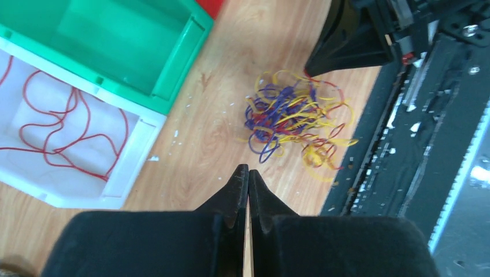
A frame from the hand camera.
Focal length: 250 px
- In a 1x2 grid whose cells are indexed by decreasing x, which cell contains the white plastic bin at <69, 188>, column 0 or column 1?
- column 1
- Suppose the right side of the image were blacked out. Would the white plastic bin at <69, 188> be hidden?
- no
